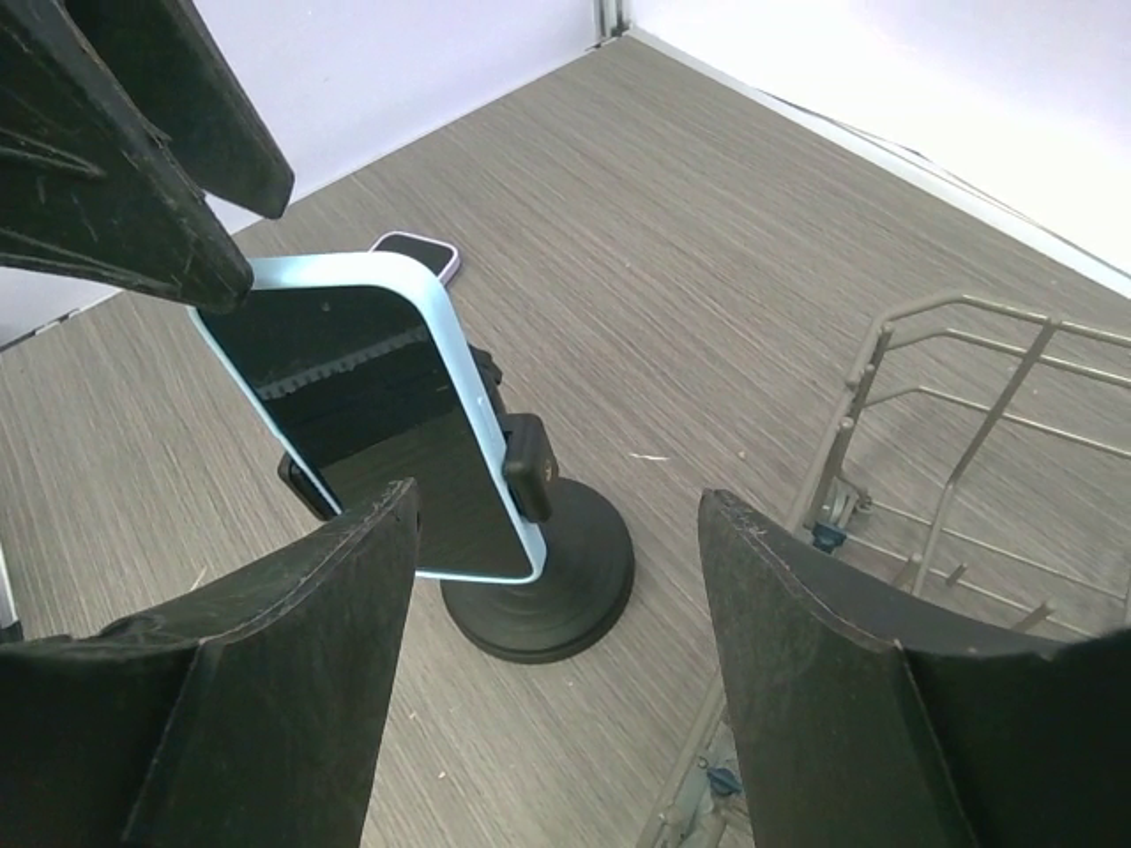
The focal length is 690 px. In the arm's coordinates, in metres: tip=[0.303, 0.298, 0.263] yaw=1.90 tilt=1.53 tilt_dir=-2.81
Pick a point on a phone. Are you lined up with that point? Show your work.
Phone: at (347, 352)
Where the gripper would land if lowered vertically: (614, 759)
Error right in the image ≈ -0.057 m
Error up in the image ≈ 0.052 m
Image right, in the arm's axes = (cos(yaw), sin(yaw)) = (cos(1.90), sin(1.90)) = (-0.323, 0.946)
Image up, in the arm's axes = (-sin(yaw), cos(yaw)) = (-0.946, -0.323)
Move = error right × image right + error up × image up = -0.057 × (-0.323, 0.946) + 0.052 × (-0.946, -0.323) = (-0.031, -0.071) m
New position = tip + move = (0.303, 0.298) + (-0.031, -0.071) = (0.272, 0.227) m
Length of the move = √((-0.031)² + (-0.071)²) = 0.077 m
Lined up (within 0.02 m)? 0.077 ≥ 0.02, so no
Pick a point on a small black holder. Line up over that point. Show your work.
Small black holder: at (555, 617)
Where the gripper would land if lowered vertically: (614, 759)
Error right in the image ≈ -0.027 m
Error up in the image ≈ 0.066 m
Image right, in the arm's axes = (cos(yaw), sin(yaw)) = (cos(1.90), sin(1.90)) = (-0.323, 0.946)
Image up, in the arm's axes = (-sin(yaw), cos(yaw)) = (-0.946, -0.323)
Move = error right × image right + error up × image up = -0.027 × (-0.323, 0.946) + 0.066 × (-0.946, -0.323) = (-0.054, -0.047) m
New position = tip + move = (0.303, 0.298) + (-0.054, -0.047) = (0.249, 0.251) m
Length of the move = √((-0.054)² + (-0.047)²) = 0.072 m
Lined up before moving (within 0.02 m)? 0.072 ≥ 0.02, so no
